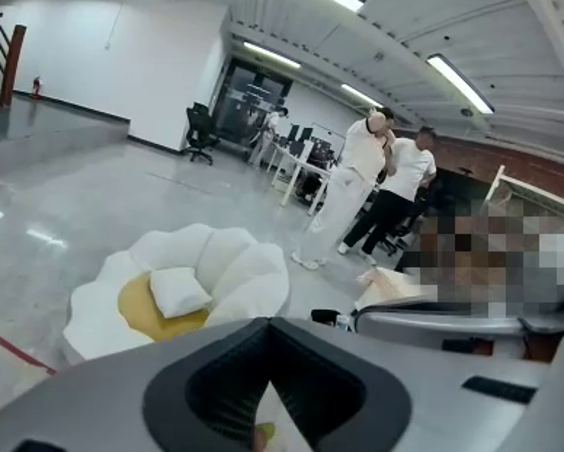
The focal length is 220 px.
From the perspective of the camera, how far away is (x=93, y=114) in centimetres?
284.3

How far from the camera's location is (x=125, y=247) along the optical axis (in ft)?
4.017

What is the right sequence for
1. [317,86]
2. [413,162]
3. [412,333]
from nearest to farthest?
1. [412,333]
2. [413,162]
3. [317,86]

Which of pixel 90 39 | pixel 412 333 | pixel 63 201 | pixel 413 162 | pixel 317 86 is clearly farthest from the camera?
pixel 317 86

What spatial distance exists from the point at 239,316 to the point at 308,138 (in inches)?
120.95

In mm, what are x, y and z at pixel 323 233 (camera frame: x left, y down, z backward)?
(-359, 64, -1892)

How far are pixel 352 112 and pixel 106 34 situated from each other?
555.1 centimetres

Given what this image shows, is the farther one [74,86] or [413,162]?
[74,86]

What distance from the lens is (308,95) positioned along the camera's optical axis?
15.374ft

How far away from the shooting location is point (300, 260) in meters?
1.999

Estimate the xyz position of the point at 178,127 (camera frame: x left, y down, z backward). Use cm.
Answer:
(180.0, -172.1, -335.3)

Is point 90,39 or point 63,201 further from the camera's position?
point 90,39

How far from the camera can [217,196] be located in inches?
103.24

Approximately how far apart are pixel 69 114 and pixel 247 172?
11.327 ft

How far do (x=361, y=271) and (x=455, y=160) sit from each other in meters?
3.262

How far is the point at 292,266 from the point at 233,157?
3.975m

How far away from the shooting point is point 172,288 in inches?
30.24

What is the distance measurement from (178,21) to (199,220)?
11.605 ft

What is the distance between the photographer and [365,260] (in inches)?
106.79

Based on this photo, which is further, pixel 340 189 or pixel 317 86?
pixel 317 86

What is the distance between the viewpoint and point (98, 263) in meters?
1.003

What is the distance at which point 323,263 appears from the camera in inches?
83.33

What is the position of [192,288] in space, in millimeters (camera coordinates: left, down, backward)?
(348, 250, -809)
